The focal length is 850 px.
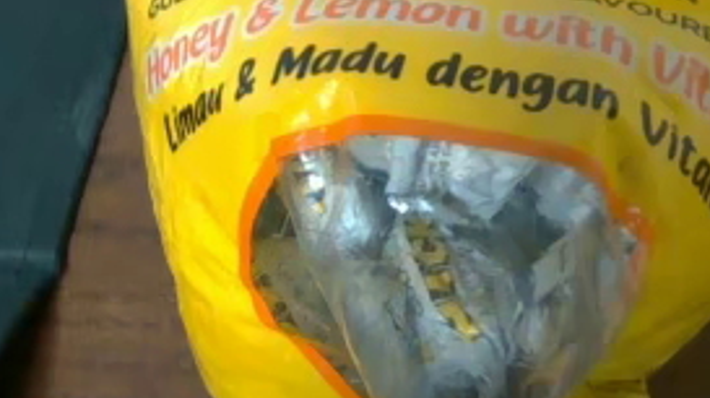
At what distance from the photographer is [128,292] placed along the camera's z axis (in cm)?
14.7

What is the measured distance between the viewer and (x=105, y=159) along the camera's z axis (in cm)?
15.9

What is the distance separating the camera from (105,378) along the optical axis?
14.2 cm

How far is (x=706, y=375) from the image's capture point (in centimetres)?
12.4

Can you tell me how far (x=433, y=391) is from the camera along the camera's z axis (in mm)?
76

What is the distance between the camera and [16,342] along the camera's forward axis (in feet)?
0.482

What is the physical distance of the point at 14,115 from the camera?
0.164m

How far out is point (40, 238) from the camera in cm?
15.2
